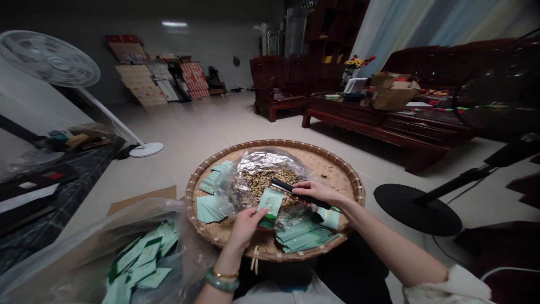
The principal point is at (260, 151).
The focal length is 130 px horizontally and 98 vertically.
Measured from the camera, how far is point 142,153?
5.376 feet

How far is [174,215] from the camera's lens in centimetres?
56.5

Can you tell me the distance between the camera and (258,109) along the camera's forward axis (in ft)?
8.18

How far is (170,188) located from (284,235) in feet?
2.15

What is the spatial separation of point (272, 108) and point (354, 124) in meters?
1.12

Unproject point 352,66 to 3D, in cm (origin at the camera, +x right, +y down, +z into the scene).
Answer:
(163.4, -199.3, 233.1)

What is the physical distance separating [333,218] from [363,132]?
129.7 centimetres

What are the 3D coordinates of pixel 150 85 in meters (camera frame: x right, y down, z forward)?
(-3.020, -2.398, 3.582)

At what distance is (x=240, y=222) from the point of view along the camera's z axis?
30.6cm

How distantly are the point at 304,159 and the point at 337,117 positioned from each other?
1064 mm

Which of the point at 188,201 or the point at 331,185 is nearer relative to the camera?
the point at 188,201

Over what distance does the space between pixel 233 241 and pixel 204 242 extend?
0.22 metres

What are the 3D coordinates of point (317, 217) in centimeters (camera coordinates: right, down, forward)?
(16.7, 26.0, 38.9)

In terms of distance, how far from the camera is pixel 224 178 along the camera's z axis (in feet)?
1.44

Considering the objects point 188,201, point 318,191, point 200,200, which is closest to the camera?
point 318,191

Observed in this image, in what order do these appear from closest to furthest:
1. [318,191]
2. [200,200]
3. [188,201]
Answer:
[318,191] < [188,201] < [200,200]

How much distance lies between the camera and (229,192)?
1.363ft

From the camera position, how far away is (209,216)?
458 millimetres

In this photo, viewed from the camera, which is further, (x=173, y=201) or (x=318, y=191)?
(x=173, y=201)

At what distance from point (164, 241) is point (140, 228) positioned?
184 millimetres

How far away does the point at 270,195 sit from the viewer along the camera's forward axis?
360 mm

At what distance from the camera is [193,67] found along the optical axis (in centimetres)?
381.0

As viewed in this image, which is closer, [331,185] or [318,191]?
[318,191]
